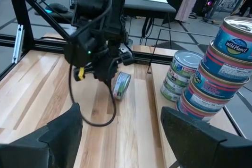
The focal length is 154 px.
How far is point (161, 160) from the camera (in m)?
0.36
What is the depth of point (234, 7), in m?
4.09
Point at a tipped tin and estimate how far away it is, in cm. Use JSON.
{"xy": [121, 85], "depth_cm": 45.5}
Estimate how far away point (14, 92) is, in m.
0.48
